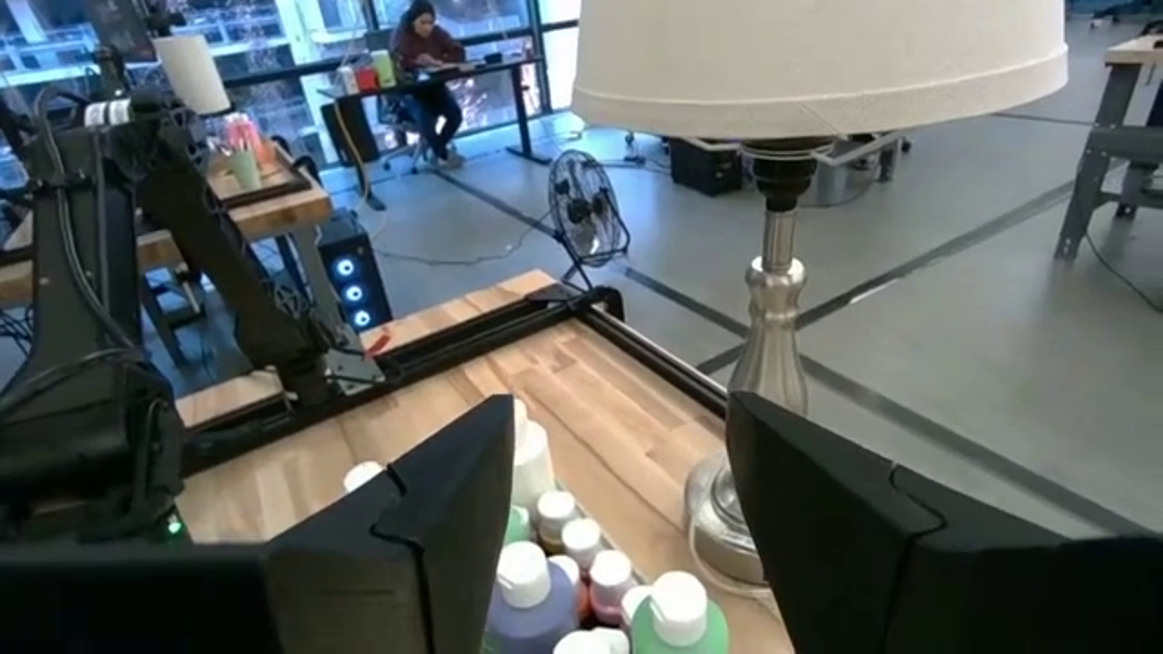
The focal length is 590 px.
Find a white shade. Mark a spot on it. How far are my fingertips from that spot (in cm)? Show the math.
Where the fingertips would meet: pixel (636, 422), depth ≈ 10.9 cm
White shade: pixel (724, 69), depth ≈ 24.0 cm
Ahead = object depth - fingertip depth = 24.0 - 10.9 = 13.1 cm
Right of the fingertips ≈ 4.9 cm
Down from the fingertips ≈ -12.1 cm
Total distance = √(ahead² + right² + down²) = √(13.1² + 4.9² + (-12.1)²) = 18.5 cm
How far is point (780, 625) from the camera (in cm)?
43.8
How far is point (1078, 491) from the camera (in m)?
1.537
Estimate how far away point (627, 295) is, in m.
2.723
